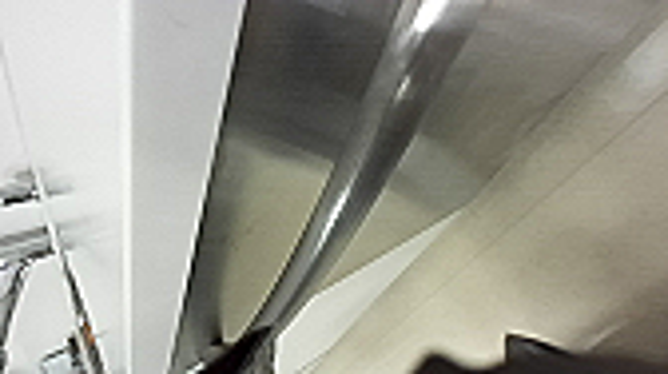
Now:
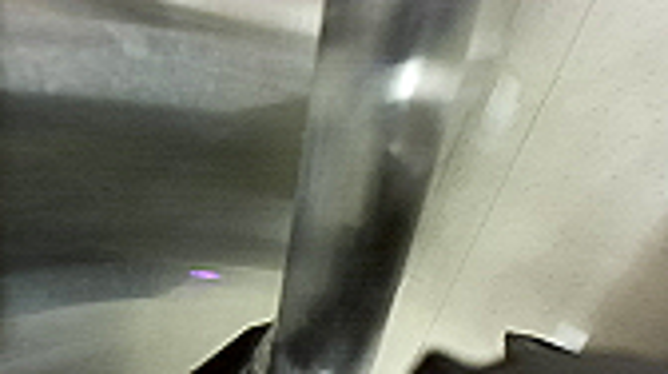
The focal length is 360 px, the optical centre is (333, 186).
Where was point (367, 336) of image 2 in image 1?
[369, 188]
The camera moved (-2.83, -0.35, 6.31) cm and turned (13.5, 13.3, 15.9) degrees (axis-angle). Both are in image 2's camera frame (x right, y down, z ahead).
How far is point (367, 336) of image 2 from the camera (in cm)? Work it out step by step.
Same point in image 1: (369, 188)
Lens distortion: small
Without the rotation = (369, 188) rotated by (-13.5, -13.3, -15.9) degrees = (297, 275)
Disparity in x = 297 − 367 = -70 px
Pixels from centre = 297 − 333 = -36 px
Depth = (focal length × move right − pixels from centre × move ahead) ÷ disparity = (360 × (-2.83) − (-36) × 6.31) ÷ (-70) = (-1018.8 − (-227.16)) ÷ (-70) = -791.64 ÷ (-70) = 11.3 cm
